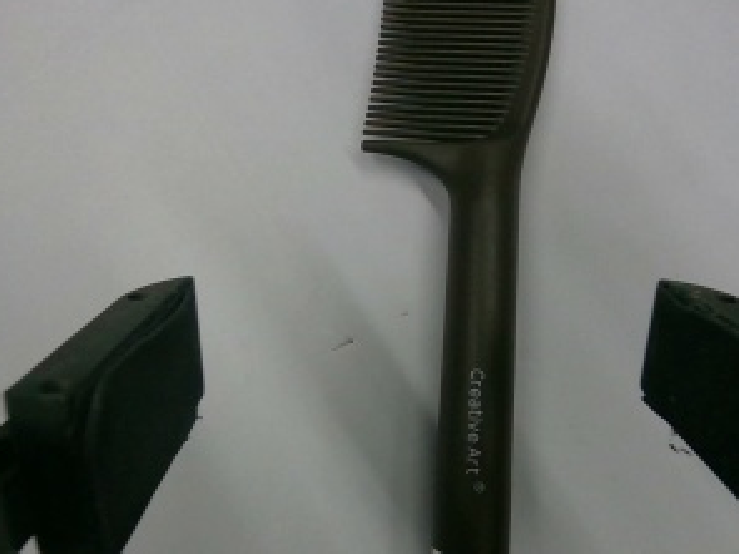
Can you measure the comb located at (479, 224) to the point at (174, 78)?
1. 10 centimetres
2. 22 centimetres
1.
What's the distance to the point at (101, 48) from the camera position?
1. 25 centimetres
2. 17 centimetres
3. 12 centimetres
2.
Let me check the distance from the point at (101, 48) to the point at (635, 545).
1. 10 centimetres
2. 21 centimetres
2.
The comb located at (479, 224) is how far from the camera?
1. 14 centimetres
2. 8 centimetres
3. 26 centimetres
1.
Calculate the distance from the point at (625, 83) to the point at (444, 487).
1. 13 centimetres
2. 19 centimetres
1.
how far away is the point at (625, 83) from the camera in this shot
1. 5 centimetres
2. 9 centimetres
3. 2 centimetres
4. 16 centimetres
4.
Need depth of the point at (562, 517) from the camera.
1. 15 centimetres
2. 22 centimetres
1.
